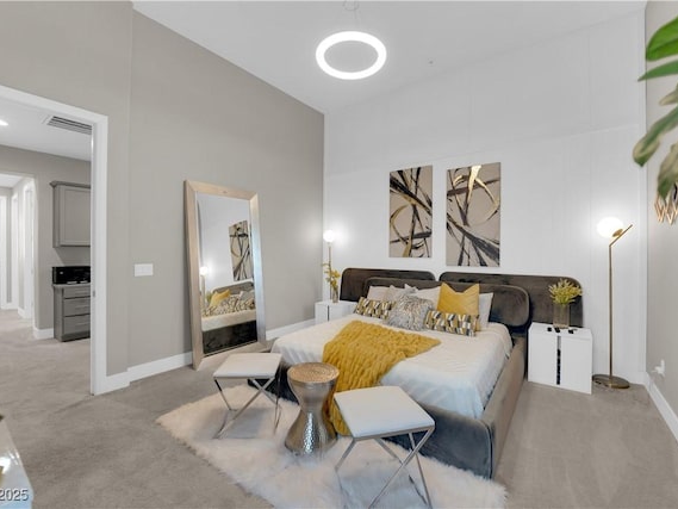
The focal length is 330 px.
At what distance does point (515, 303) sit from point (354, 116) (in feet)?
11.9

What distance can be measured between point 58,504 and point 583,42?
5.62 m

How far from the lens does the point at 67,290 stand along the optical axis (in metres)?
4.69

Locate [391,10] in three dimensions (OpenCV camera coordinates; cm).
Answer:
(51, -239, 318)

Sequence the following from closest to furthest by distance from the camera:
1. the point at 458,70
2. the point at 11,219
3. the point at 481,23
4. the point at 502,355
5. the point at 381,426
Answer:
the point at 381,426 < the point at 502,355 < the point at 481,23 < the point at 458,70 < the point at 11,219

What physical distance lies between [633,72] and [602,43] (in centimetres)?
44

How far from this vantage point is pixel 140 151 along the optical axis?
3.28 meters

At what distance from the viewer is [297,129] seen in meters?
5.07

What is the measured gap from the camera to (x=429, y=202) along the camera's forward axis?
438 centimetres

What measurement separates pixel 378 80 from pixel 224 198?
8.58ft

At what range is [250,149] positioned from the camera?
4.39 metres

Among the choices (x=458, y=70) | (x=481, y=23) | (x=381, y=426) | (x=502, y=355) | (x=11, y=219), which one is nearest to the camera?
(x=381, y=426)

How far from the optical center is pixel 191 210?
12.0 feet

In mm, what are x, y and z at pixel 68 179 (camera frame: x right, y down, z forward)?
(-4475, -1241, 5421)

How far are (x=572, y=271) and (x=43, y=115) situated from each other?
19.9 feet

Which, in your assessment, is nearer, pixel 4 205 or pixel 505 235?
pixel 505 235

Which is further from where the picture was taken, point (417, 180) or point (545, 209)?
point (417, 180)

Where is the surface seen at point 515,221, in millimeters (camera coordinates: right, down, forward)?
(2058, -388, 3774)

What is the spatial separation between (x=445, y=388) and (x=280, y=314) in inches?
124

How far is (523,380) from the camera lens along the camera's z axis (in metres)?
3.24

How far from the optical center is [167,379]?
129 inches

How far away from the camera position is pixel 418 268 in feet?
14.7

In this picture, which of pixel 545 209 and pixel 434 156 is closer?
pixel 545 209
